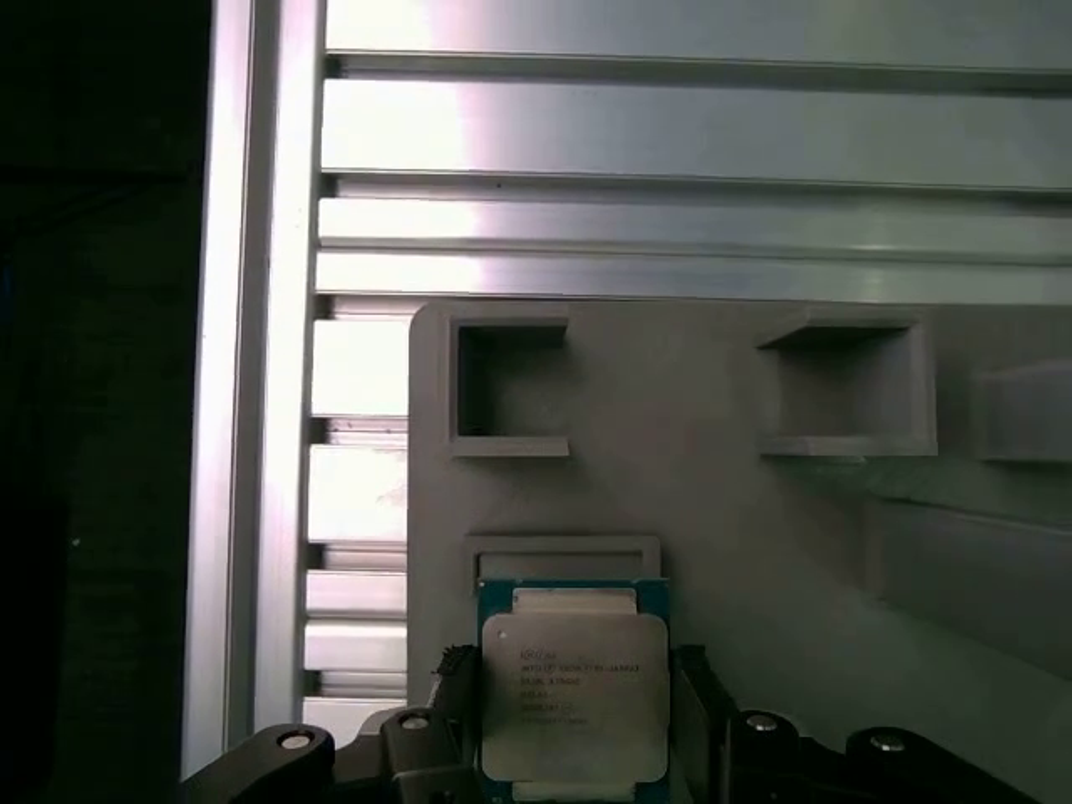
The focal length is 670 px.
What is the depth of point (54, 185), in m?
1.047
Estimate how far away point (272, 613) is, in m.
0.209
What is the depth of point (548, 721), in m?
0.150
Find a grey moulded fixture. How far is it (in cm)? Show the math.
Location: (846, 372)
Edge pixels: (763, 383), (934, 379)
Size in pixels = √((934 - 763)² + (383 - 379)²) = 171 px
True size ≈ 4.9 cm
Depth = focal length × true size / size in pixels = 670 × 4.9 / 171 = 19.2 cm
